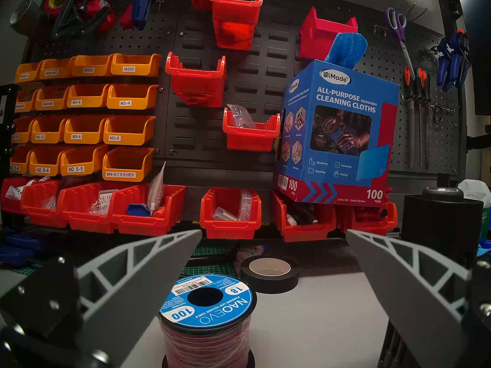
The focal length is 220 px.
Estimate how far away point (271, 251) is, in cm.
54.8
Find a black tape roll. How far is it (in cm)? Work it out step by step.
Location: (268, 275)
Edge pixels: (240, 272), (298, 277)
Size in the image = sqrt((298 - 240)**2 + (277 - 272)**2) = 58 px
Real size ~ 10.3 cm
Depth = focal length * real size / size in the image = 220 * 10.3 / 58 = 39.1 cm
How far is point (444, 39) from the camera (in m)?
0.59
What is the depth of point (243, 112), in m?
0.44
